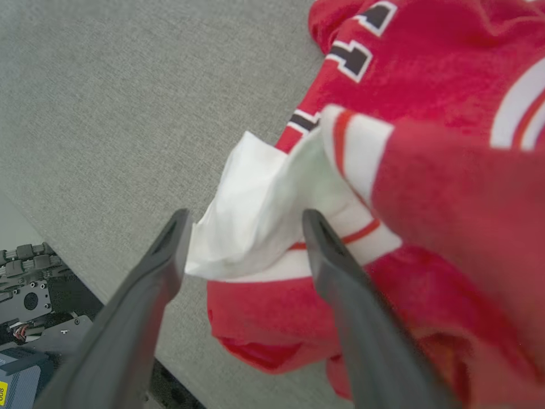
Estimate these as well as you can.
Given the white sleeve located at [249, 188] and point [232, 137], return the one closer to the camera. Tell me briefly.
The white sleeve located at [249, 188] is nearer the lens.
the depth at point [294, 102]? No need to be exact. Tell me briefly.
It's about 162 mm away.
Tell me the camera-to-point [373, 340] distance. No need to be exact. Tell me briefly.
Somewhere near 65 mm.
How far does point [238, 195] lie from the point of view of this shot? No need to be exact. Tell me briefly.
Maybe 112 mm.
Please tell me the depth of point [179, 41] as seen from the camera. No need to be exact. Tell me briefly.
It's 176 mm away.
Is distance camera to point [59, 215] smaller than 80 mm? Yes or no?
No
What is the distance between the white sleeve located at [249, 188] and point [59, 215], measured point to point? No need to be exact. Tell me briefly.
About 157 mm apart.
